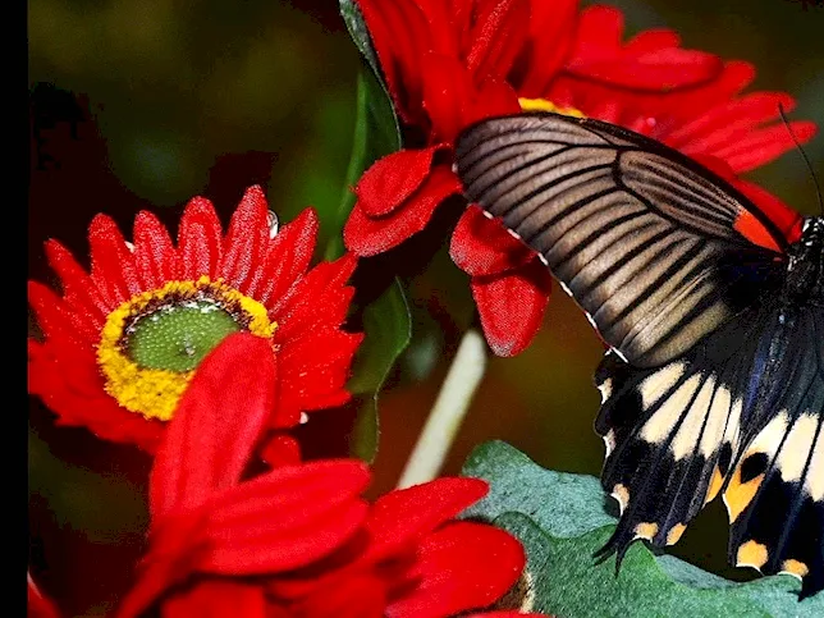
Question: Tell me the distance from the viewpoint to the red gerbera flower at (186, 315). [millimetres] A rough figure will do. Leave out the unit.
Answer: 285

Question: Roughly how far is the yellow flower center ring at (170, 340) from the green leaf at (364, 149) in the actual scene, in millimetres? A rough figure will do. Leave out the unit.
Answer: 46

Question: which one is more distant the red flower petal at (214, 425) or the butterfly
Answer: butterfly

Question: Give me the depth of the spot at pixel (127, 306). [millimetres] A rough figure will do. Leave out the unit.
Answer: 284

